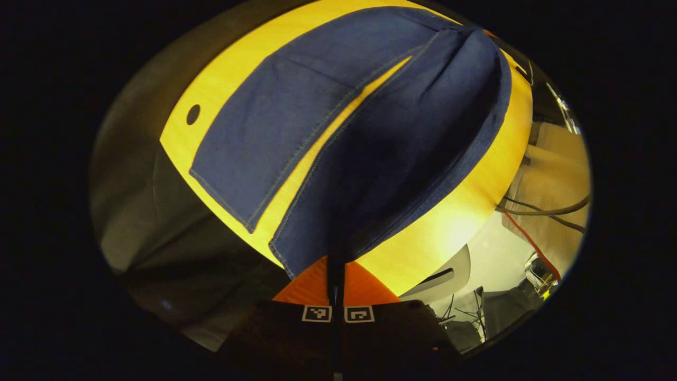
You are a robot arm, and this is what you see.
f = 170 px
the point at <424, 268> distance from viewpoint - 26.4 cm
camera distance the point at <387, 279> minus the point at <392, 120> - 6.3 cm
the point at <345, 148> z-depth - 22.6 cm
distance the point at <375, 66> to the point at <335, 73> - 6.6 cm
